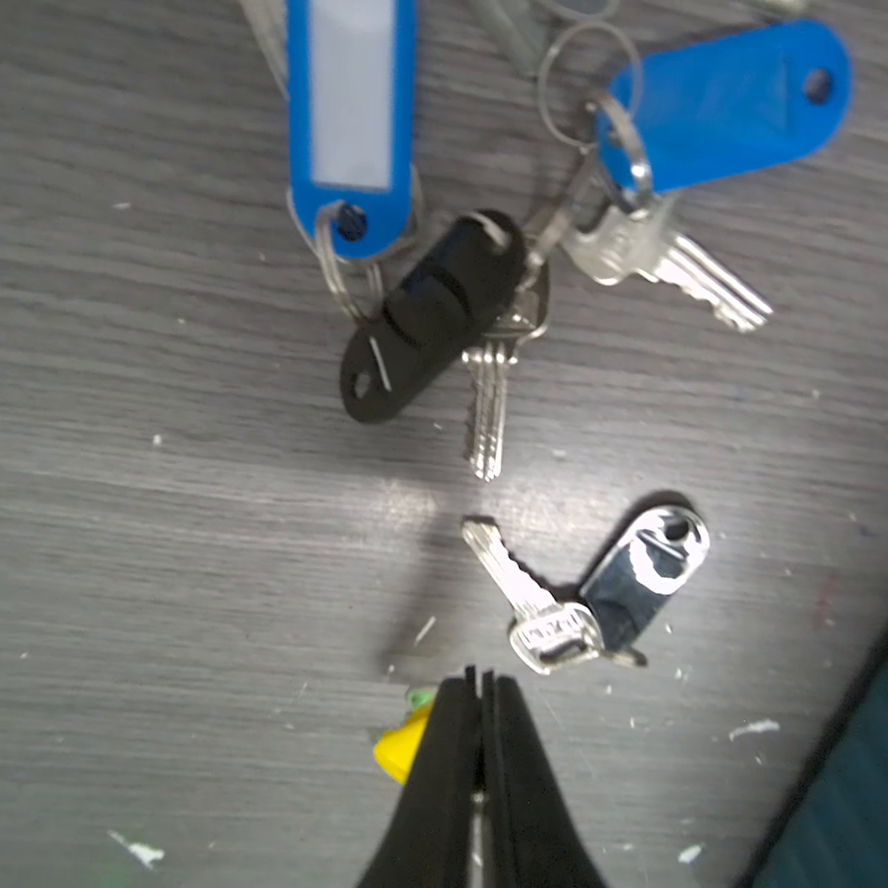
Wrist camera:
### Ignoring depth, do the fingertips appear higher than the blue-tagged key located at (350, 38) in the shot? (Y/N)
N

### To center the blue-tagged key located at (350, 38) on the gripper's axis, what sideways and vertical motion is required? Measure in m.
0.020 metres to the left / 0.106 metres up

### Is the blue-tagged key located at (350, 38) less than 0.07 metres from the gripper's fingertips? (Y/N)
N

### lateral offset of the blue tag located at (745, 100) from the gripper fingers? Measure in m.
0.052 metres to the right

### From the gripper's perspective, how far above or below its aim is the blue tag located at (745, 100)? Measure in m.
0.098 metres up

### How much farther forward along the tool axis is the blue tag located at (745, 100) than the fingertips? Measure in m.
0.046 metres

